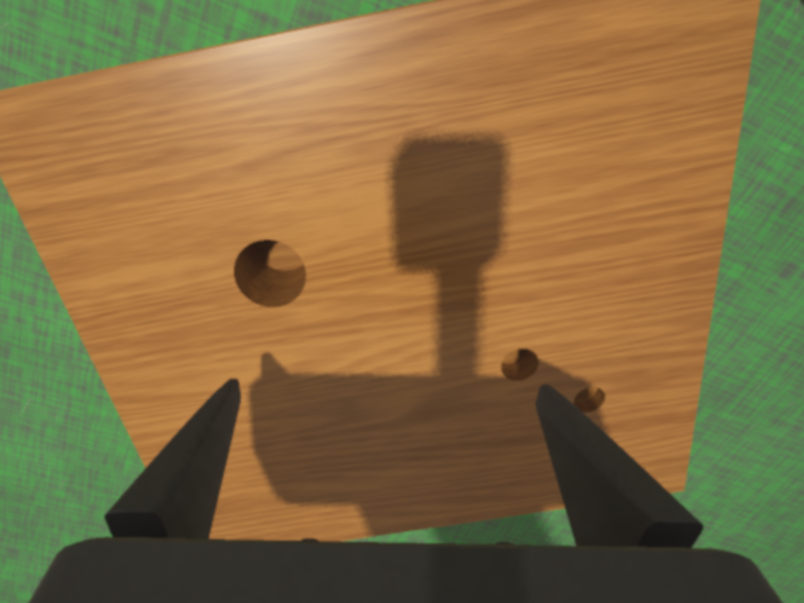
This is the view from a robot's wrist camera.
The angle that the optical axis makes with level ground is 65°.
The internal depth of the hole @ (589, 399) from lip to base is 0.3 inches.
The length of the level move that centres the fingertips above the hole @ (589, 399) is 3.3 inches.
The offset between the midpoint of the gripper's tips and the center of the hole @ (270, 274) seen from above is 1.8 inches.
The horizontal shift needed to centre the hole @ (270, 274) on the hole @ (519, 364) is 3.8 inches.
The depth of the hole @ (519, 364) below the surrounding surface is 0.5 inches.
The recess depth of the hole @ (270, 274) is 1.4 inches.
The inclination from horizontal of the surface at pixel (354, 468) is 0°.
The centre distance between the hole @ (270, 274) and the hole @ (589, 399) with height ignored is 5.1 inches.
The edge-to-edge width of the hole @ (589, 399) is 0.5 inches.
